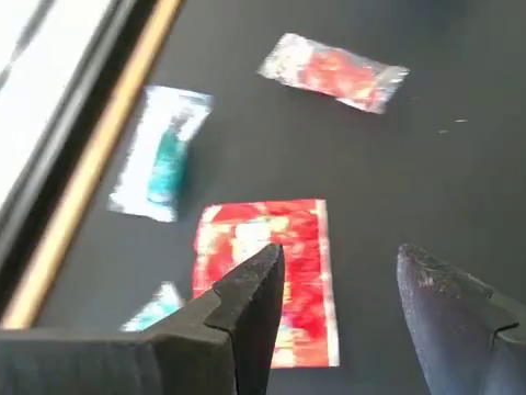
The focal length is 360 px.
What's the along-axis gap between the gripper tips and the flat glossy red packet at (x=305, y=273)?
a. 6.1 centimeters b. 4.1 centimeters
a. 6.1 centimeters

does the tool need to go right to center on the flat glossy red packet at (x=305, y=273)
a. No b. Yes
a. No

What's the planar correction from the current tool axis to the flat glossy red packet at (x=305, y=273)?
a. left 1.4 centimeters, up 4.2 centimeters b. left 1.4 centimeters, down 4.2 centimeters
b. left 1.4 centimeters, down 4.2 centimeters

